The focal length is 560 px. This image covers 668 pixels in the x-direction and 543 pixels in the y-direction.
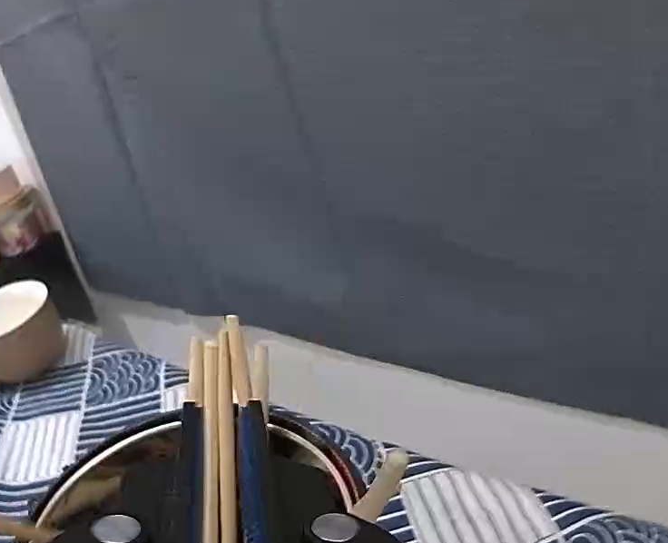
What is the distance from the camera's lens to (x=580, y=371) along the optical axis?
12.76 inches

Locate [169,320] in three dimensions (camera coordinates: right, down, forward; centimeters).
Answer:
(-17.0, 5.2, 56.0)

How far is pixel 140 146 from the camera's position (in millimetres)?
436

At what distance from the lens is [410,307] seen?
0.375 m

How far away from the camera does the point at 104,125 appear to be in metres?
0.446

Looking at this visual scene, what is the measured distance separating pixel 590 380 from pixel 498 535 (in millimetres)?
110

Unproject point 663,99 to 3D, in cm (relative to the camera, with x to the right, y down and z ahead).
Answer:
(15.8, -7.7, 21.9)

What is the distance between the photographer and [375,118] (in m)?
0.310

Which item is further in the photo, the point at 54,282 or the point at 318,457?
the point at 54,282

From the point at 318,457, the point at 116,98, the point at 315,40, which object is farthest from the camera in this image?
the point at 116,98

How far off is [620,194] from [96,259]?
20.65 inches

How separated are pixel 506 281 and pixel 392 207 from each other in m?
0.082

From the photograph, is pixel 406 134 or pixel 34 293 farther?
pixel 34 293

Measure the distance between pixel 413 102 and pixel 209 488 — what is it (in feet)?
0.771

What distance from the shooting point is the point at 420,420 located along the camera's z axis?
1.248ft

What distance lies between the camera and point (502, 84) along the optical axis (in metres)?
0.261

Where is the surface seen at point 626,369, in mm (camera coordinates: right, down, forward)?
(181, 56, 303)

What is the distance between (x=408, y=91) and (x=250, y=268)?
0.692ft

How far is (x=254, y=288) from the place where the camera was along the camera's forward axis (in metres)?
0.454

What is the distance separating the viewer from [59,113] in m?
0.477

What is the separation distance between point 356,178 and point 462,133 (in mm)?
79

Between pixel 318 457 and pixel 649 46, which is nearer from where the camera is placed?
pixel 318 457

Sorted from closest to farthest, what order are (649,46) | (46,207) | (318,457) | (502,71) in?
1. (318,457)
2. (649,46)
3. (502,71)
4. (46,207)
